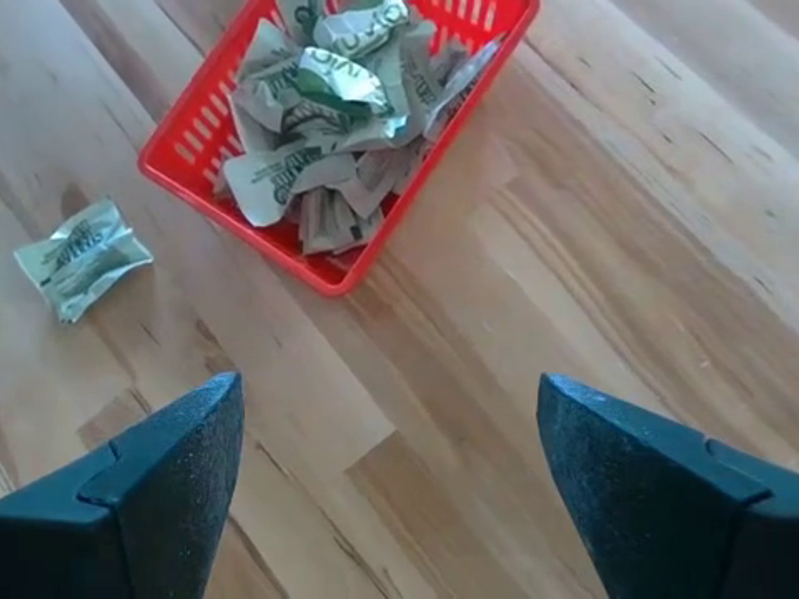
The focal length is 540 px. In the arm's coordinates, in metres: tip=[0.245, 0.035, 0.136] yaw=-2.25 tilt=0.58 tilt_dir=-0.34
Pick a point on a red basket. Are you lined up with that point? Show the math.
Red basket: pixel (192, 143)
Spot straight below the gripper: (440, 396)
Gap right in the image ~ -0.110 m
Gap up in the image ~ 0.117 m
Image right, in the arm's axes = (cos(yaw), sin(yaw)) = (cos(-2.25), sin(-2.25)) = (-0.628, -0.778)
Image up, in the arm's axes = (-sin(yaw), cos(yaw)) = (0.778, -0.628)
Move = gap right * image right + gap up * image up = -0.110 * (-0.628, -0.778) + 0.117 * (0.778, -0.628) = (0.160, 0.012) m
Target = tip + move = (0.245, 0.035) + (0.160, 0.012) = (0.405, 0.047) m
Length of the move = sqrt(0.160**2 + 0.012**2) = 0.160 m
Lined up (within 0.02 m)? 0.160 >= 0.02, so no
